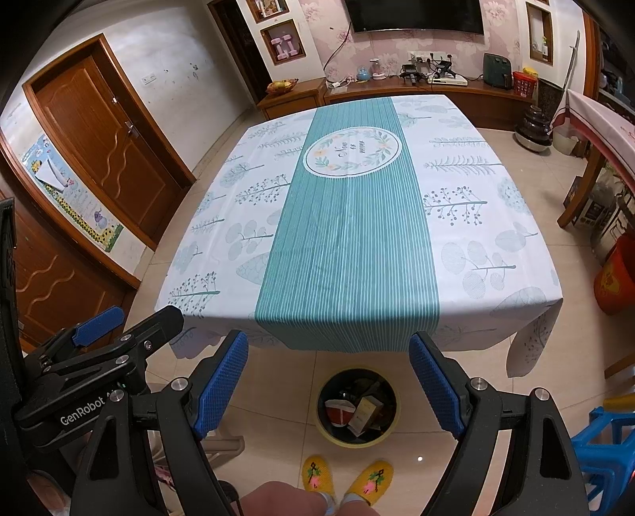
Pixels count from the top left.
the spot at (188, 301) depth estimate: 0.4 m
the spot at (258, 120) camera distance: 2.5 m
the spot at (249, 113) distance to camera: 2.7 m
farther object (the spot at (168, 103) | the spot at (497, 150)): The spot at (168, 103)
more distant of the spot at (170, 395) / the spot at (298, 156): The spot at (298, 156)
